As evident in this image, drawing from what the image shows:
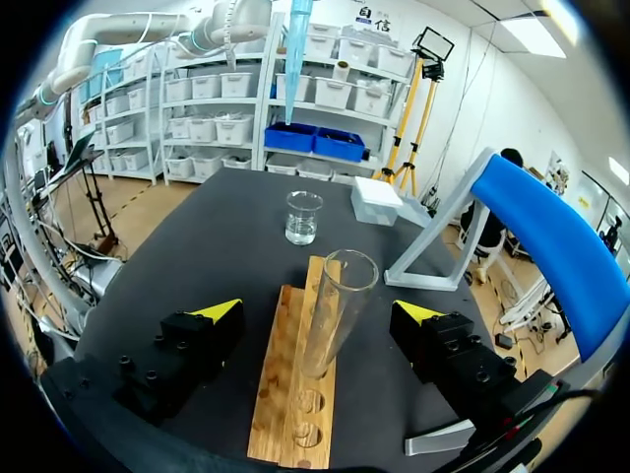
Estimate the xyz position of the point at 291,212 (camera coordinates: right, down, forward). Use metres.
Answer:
(-0.047, -0.031, 0.356)

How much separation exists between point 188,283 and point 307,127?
6.843 feet

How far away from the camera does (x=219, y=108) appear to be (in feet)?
6.055

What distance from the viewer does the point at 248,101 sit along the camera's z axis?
1455 mm

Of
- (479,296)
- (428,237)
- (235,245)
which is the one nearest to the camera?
(428,237)

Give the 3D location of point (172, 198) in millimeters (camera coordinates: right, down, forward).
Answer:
(-1511, -326, 1741)

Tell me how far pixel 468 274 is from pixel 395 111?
5.677 ft

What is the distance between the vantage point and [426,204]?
2.416 meters

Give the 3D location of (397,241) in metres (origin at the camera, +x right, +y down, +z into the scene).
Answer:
(0.179, 0.027, 0.454)

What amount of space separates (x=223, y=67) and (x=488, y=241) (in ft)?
9.741

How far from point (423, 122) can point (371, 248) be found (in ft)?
5.612

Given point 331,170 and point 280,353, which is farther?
point 331,170

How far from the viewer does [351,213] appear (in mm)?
522

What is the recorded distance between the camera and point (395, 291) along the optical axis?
334mm

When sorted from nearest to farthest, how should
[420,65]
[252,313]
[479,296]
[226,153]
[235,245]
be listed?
[252,313], [235,245], [420,65], [479,296], [226,153]

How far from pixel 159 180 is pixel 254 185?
2.366 m

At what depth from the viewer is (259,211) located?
45.9 centimetres

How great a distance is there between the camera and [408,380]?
203 mm

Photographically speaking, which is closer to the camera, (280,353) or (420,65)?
(280,353)

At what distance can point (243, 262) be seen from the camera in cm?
33.1

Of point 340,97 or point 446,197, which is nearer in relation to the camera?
point 340,97

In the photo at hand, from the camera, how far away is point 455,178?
2.213 meters

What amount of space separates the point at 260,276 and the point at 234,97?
5.956 ft
